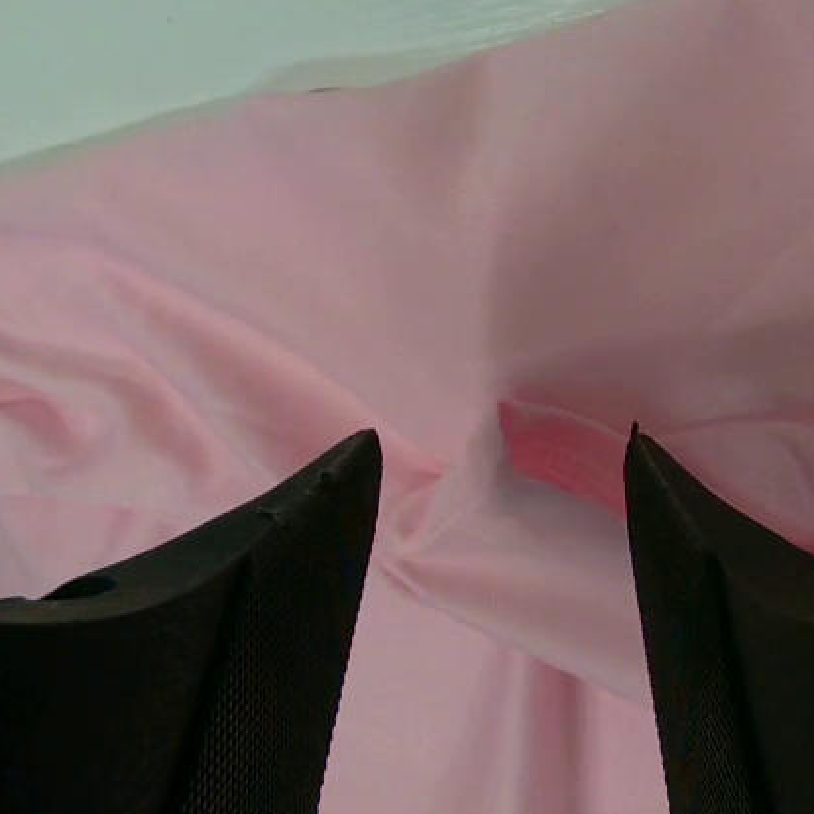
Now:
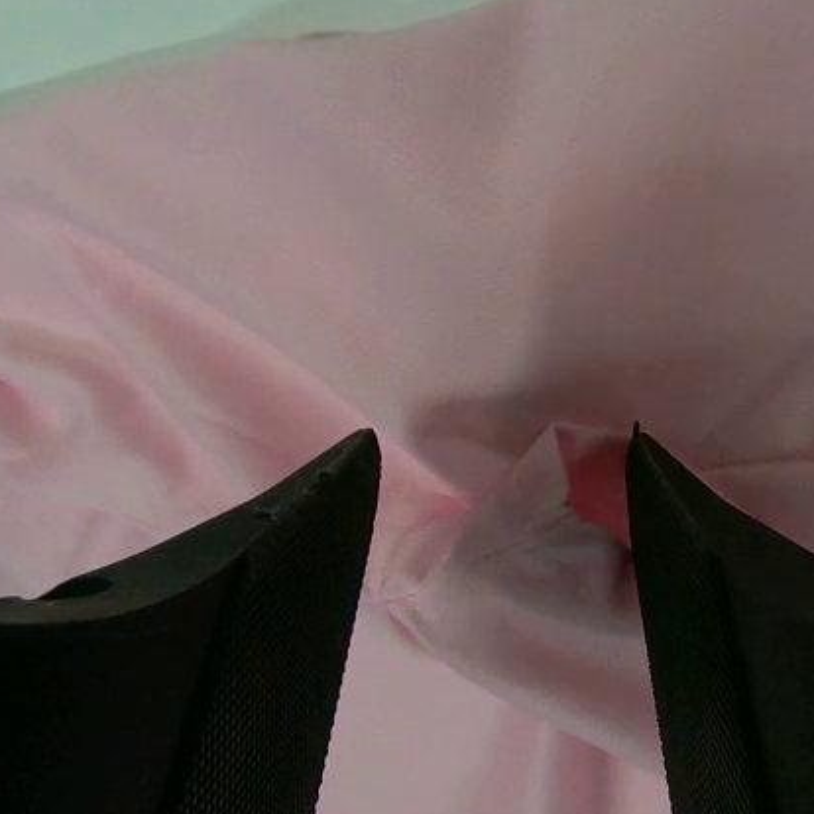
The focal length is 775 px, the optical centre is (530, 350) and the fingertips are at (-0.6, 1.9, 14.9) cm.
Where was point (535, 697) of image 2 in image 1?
[512, 631]
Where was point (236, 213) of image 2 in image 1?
[253, 237]
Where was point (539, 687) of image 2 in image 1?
[515, 622]
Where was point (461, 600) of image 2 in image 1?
[441, 550]
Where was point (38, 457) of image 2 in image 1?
[74, 463]
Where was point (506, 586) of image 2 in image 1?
[478, 536]
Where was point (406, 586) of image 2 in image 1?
[395, 543]
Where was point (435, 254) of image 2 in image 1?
[416, 263]
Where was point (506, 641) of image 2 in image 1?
[482, 581]
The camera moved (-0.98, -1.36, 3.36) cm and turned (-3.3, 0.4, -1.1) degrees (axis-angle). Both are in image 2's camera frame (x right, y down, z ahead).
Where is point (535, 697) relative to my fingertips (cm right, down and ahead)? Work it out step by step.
Match in image 1: (512, 631)
Lens distortion: small
Corrected for the turn = (512, 631) rotated by (3.3, -0.4, 1.1) degrees = (502, 581)
Shift in y = 581 - 697 = -116 px
Pixels from centre = 581 - 350 = 231 px
Depth = (focal length × move down - pixels from centre × move ahead) / shift = (775 × (-1.36) - 231 × 3.36) / (-116) = (-1054 - 776.16) / (-116) = -1830.16 / (-116) = 15.8 cm
Right of the camera = (x - centre x) × depth / focal length = (535 - 530) × 15.8 / 775 = 0.1 cm
Down from the camera = (y - centre y) × depth / focal length = (697 - 350) × 15.8 / 775 = 7.1 cm
Offset = (right, down, depth) - fingertips = (0.1, 7.1, 15.8) - (-0.6, 1.9, 14.9) = (0.7, 5.2, 0.9) cm
If I closed now, would that point be between the fingertips? no
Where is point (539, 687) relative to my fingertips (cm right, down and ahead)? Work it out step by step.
Match in image 1: (515, 622)
Lens distortion: small
Corrected for the turn = (515, 622) rotated by (3.3, -0.4, 1.1) degrees = (505, 572)
Shift in y = 572 - 687 = -115 px
Pixels from centre = 572 - 350 = 222 px
Depth = (focal length × move down - pixels from centre × move ahead) / shift = (775 × (-1.36) - 222 × 3.36) / (-115) = (-1054 - 745.92) / (-115) = -1799.92 / (-115) = 15.7 cm
Right of the camera = (x - centre x) × depth / focal length = (539 - 530) × 15.7 / 775 = 0.2 cm
Down from the camera = (y - centre y) × depth / focal length = (687 - 350) × 15.7 / 775 = 6.8 cm
Offset = (right, down, depth) - fingertips = (0.2, 6.8, 15.7) - (-0.6, 1.9, 14.9) = (0.8, 4.9, 0.8) cm
If I closed now, would that point be between the fingertips? no
